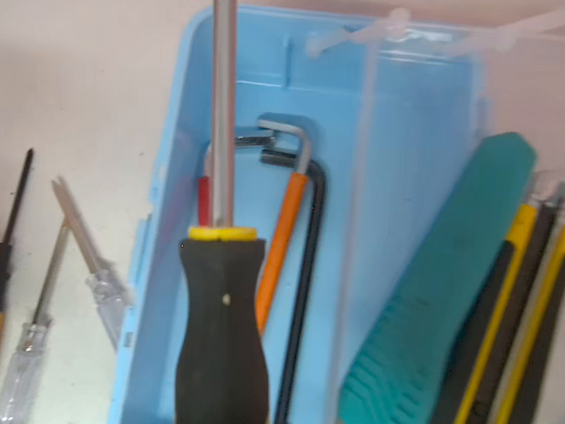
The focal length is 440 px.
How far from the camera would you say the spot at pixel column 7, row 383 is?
0.261 m.

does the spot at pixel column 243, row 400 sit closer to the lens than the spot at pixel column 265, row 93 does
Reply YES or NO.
YES.

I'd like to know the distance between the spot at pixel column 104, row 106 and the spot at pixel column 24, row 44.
0.084 m.

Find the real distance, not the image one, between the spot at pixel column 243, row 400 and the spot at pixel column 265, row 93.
0.251 m.

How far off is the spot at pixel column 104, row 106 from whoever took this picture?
0.303 m.

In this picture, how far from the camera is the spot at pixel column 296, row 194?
0.278 m.

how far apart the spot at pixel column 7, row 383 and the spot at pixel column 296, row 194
0.215 m.

